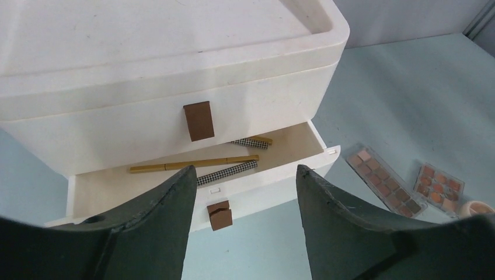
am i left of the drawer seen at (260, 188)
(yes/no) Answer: Yes.
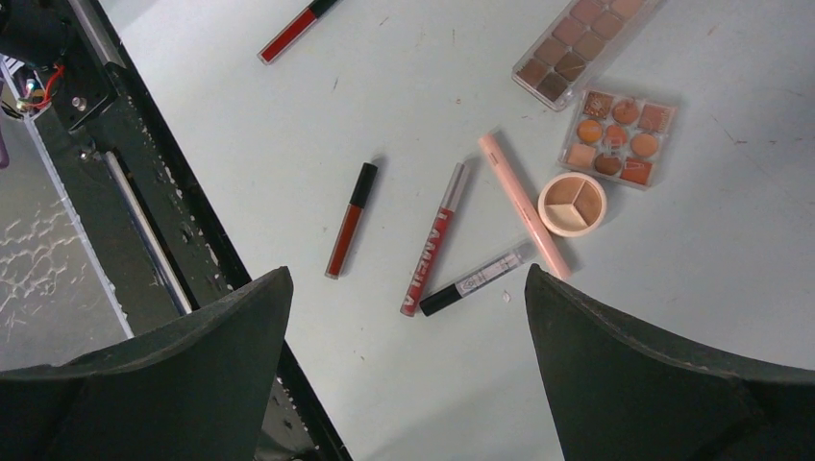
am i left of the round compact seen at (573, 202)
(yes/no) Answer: Yes.
